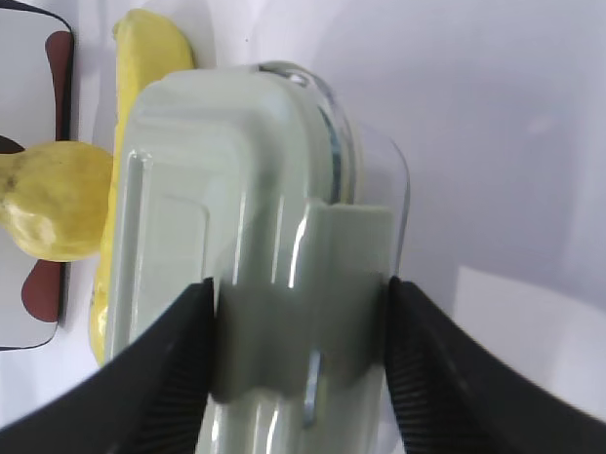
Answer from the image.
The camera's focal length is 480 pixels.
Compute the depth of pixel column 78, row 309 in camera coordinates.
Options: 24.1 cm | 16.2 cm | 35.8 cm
35.8 cm
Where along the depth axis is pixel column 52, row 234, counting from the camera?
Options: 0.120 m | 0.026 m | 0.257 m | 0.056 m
0.257 m
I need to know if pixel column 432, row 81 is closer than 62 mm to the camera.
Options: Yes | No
No
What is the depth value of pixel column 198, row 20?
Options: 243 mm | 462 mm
243 mm
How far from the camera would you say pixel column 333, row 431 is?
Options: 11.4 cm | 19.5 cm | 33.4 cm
11.4 cm
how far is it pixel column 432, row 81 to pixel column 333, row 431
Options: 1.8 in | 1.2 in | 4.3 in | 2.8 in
4.3 in
